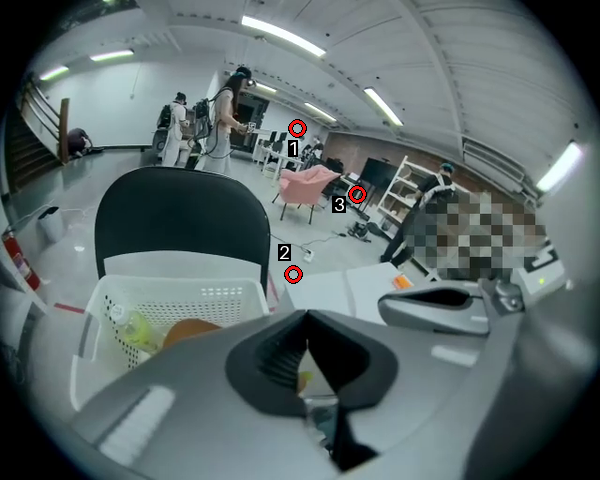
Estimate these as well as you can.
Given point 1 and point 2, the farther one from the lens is point 1.
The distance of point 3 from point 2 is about 13 feet.
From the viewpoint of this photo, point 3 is 14 feet away.
